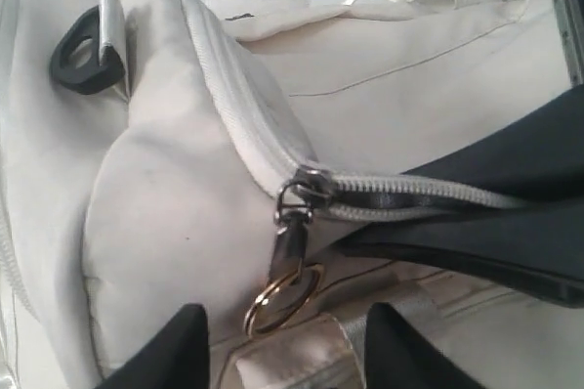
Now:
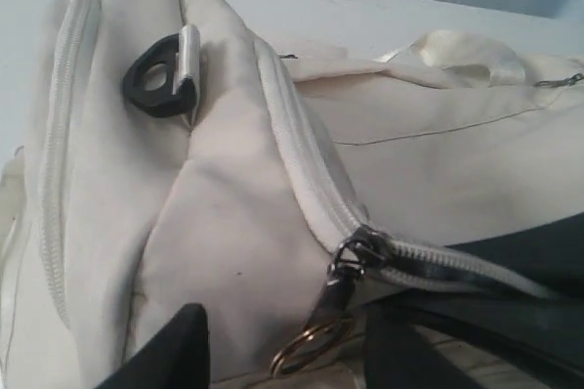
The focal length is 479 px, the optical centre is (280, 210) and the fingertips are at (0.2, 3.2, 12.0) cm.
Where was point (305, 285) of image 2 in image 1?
[259, 239]
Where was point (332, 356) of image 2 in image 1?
[315, 308]
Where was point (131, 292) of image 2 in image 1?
[82, 277]
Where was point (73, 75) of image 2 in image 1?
out of view
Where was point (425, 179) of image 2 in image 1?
[403, 116]
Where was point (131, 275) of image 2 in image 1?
[76, 259]
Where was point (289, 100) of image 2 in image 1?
[220, 50]
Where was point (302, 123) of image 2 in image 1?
[234, 71]
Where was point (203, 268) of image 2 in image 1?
[149, 239]
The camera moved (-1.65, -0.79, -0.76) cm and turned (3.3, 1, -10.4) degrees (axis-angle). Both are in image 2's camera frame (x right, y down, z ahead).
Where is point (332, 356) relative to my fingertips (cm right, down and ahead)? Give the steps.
In image 1: (315, 308)
Lens distortion: small
Without the rotation = (315, 308) rotated by (-3.3, -1, 10.4) degrees = (286, 341)
Disparity in x = 286 − 332 = -46 px
Pixels from centre = 286 − 280 = 6 px
Depth = (focal length × move right − pixels from centre × move ahead) / disparity = (479 × (-1.65) − 6 × (-0.76)) / (-46) = (-790.35 − (-4.56)) / (-46) = -785.79 / (-46) = 17.1 cm
Right of the camera = (x − centre x) × depth / focal length = (332 − 280) × 17.1 / 479 = 1.9 cm
Down from the camera = (y − centre y) × depth / focal length = (356 − 210) × 17.1 / 479 = 5.2 cm
Offset = (right, down, depth) − fingertips = (1.9, 5.2, 17.1) − (0.2, 3.2, 12.0) = (1.7, 2.0, 5.1) cm
Would the fingertips close on that exact spot? no
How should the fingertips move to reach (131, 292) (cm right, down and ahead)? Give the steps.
In image 1: (82, 277)
Lens distortion: small
Without the rotation = (82, 277) rotated by (-3.3, -1, 10.4) degrees = (59, 267)
Disparity in x = 59 − 131 = -72 px
Pixels from centre = 59 − 280 = -221 px
Depth = (focal length × move right − pixels from centre × move ahead) / disparity = (479 × (-1.65) − (-221) × (-0.76)) / (-72) = (-790.35 − 167.96) / (-72) = -958.31 / (-72) = 13.3 cm
Right of the camera = (x − centre x) × depth / focal length = (131 − 280) × 13.3 / 479 = -4.1 cm
Down from the camera = (y − centre y) × depth / focal length = (292 − 210) × 13.3 / 479 = 2.3 cm
Offset = (right, down, depth) − fingertips = (-4.1, 2.3, 13.3) − (0.2, 3.2, 12.0) = (-4.3, -0.9, 1.3) cm
Would the fingertips close on that exact spot? no
